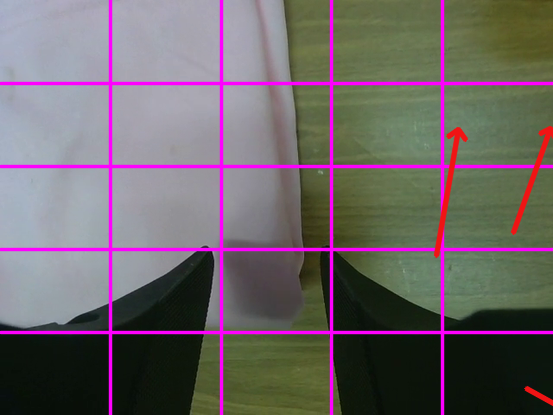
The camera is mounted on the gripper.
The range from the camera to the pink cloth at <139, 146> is 7.3 inches.
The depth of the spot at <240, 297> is 7.1 inches.
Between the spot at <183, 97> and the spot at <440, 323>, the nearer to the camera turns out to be the spot at <440, 323>.
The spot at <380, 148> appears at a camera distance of 6.5 inches.
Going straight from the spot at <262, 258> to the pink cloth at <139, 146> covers 3.6 inches.
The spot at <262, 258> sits 6.9 inches from the camera.
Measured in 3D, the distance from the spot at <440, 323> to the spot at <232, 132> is 5.2 inches.
